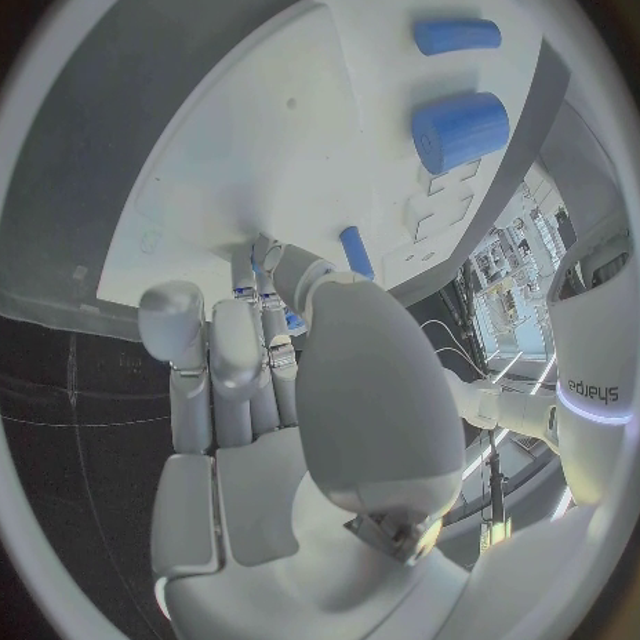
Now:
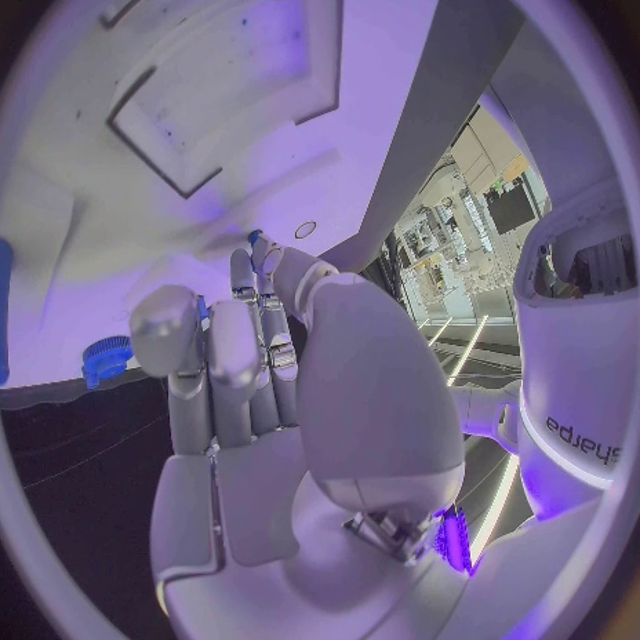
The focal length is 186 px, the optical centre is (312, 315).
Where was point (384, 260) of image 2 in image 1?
[458, 283]
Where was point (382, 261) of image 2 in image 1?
[458, 284]
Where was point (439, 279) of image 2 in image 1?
[510, 306]
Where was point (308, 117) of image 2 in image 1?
[453, 222]
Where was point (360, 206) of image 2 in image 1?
[454, 243]
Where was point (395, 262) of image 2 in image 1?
[468, 287]
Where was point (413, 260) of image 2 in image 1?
[484, 284]
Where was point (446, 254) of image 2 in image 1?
[518, 279]
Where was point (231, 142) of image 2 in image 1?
[433, 229]
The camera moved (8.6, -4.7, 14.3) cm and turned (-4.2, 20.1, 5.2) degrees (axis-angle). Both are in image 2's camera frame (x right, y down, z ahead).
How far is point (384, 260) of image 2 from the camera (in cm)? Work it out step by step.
In image 1: (458, 283)
Lens distortion: too large to triangulate
Depth ≈ 71.3 cm
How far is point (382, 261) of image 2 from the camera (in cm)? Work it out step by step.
In image 1: (458, 284)
Lens distortion: too large to triangulate
Depth ≈ 73.2 cm
